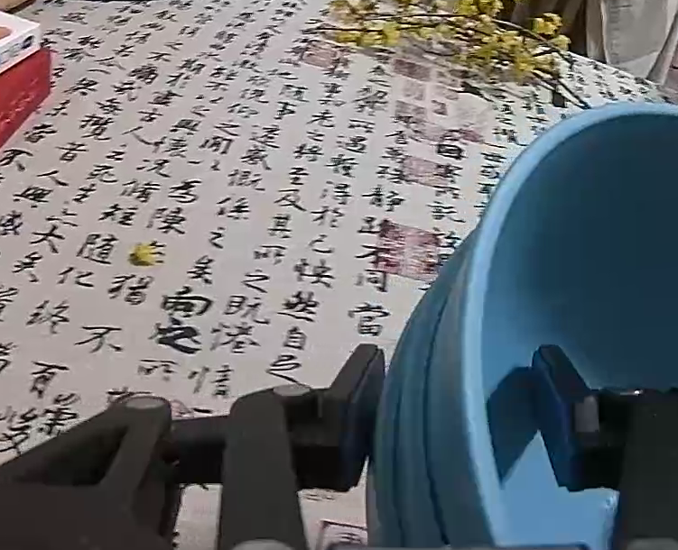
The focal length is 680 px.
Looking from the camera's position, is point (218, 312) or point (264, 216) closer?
point (218, 312)

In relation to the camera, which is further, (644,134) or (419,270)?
(419,270)

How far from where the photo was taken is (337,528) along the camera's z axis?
27.8cm

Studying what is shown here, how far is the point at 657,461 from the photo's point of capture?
3.05 inches

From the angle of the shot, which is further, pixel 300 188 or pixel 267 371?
pixel 300 188

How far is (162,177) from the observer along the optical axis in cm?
42.9

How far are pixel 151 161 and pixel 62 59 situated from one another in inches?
6.26

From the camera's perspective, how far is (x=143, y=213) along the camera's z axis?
400 millimetres

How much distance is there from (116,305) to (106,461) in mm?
266

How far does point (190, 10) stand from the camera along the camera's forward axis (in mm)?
632

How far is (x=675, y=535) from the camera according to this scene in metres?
0.063

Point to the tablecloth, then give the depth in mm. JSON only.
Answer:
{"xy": [125, 228], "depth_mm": 387}

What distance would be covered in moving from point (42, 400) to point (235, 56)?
384 mm

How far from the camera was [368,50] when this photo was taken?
648 mm

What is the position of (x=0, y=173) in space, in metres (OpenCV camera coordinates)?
(-0.220, -0.057, 0.392)

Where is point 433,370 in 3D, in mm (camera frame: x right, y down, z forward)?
(14, 14, 101)

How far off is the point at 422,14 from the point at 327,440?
0.683m

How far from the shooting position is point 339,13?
70.5cm
